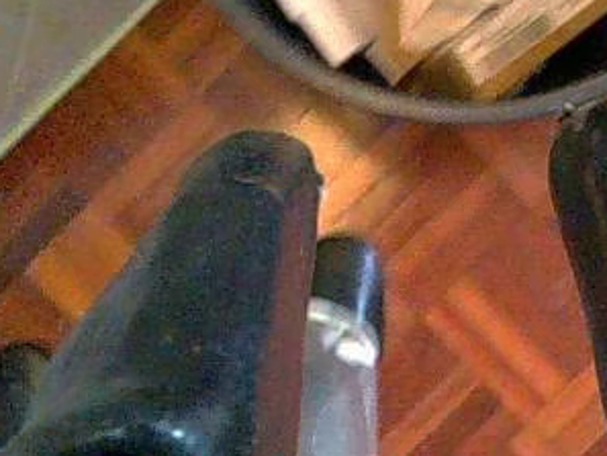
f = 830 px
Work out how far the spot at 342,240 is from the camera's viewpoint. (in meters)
0.635 m
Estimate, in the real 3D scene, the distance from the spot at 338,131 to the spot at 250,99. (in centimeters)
7.2 cm
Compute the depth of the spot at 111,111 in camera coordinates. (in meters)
0.670 m
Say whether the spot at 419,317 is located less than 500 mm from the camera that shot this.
no
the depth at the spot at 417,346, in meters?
0.638 m
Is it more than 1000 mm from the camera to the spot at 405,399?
no
